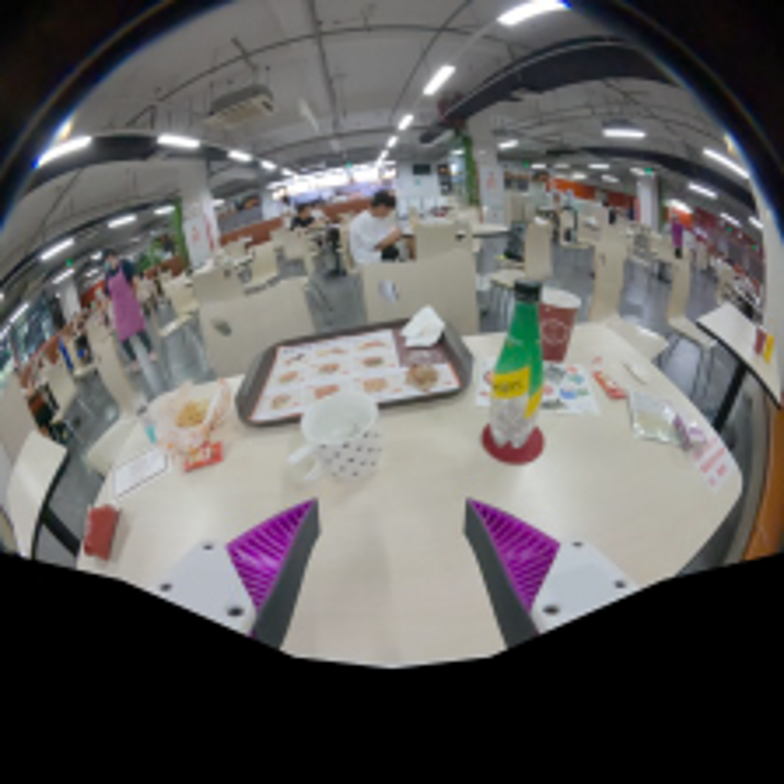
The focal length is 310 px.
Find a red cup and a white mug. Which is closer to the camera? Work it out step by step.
Red cup: pixel (558, 309), depth ~ 45.9 cm
White mug: pixel (344, 446), depth ~ 31.7 cm
Compare the depths: 31.7 < 45.9
Closer to the camera: white mug
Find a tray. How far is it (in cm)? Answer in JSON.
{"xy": [456, 351], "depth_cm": 53.9}
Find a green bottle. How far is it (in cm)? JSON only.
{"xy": [519, 379], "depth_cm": 31.5}
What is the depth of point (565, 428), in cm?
39.1
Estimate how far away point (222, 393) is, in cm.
48.3
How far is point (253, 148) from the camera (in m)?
4.48
